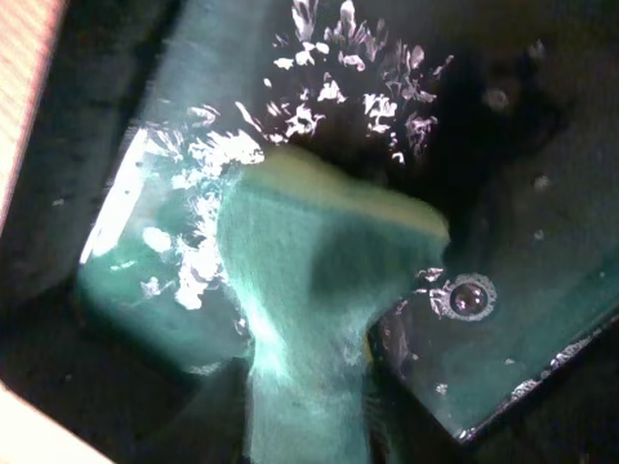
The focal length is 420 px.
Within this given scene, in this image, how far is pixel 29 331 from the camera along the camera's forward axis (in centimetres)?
16.8

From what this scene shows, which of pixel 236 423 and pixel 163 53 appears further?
pixel 163 53

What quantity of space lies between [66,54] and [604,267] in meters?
0.166

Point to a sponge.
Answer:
(323, 259)

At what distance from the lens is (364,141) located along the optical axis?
0.133m

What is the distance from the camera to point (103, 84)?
0.125 metres

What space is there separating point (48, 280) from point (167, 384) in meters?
0.068

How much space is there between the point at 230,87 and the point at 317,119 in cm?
3.1

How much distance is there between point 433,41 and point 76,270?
16.4 cm

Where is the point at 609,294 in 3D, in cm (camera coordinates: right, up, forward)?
(9.5, -2.0, 13.2)

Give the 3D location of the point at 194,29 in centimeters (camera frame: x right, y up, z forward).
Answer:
(-3.7, 6.5, 13.4)

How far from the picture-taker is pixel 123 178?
6.27 inches

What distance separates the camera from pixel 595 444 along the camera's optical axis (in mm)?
120

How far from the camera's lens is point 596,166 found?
12.0 cm

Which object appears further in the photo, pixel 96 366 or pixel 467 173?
pixel 96 366

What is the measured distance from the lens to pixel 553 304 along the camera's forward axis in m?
0.137

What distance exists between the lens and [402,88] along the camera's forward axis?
0.125 meters
